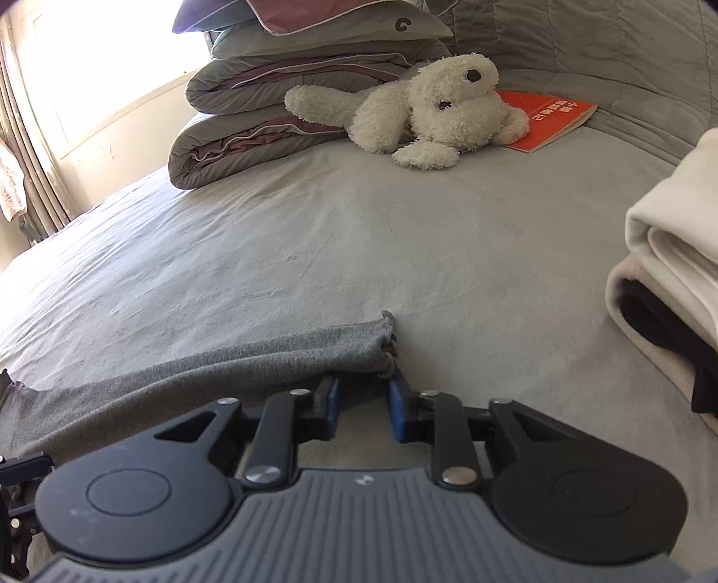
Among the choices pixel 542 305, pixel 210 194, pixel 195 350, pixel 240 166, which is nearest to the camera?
pixel 542 305

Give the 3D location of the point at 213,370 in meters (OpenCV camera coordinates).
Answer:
(-0.070, 0.034, 0.144)

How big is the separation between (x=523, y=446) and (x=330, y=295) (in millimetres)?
172

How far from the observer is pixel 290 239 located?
290 millimetres

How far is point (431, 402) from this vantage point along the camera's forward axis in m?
0.091

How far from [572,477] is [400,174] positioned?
1.071 feet

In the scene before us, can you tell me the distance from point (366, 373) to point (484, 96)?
34.4cm

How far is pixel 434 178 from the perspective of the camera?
309mm

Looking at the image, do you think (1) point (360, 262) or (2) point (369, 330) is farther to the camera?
(1) point (360, 262)

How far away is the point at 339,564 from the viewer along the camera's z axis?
36mm

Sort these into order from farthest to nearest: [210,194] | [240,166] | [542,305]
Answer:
1. [240,166]
2. [210,194]
3. [542,305]

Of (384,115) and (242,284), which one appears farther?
(384,115)

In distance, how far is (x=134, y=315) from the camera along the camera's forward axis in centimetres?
27.1

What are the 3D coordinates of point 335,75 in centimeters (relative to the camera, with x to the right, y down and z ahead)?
(-4.7, -39.4, 49.6)

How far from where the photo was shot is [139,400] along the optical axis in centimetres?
14.1

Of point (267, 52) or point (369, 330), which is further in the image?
point (267, 52)

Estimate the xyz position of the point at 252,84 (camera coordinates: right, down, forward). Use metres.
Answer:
(-0.195, -0.381, 0.483)

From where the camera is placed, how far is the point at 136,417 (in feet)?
0.457

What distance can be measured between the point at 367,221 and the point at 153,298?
22.0 centimetres

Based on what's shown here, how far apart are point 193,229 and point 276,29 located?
29.1cm

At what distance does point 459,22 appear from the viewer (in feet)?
1.672

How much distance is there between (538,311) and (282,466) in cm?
15.7

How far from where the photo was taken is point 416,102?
34.8 centimetres
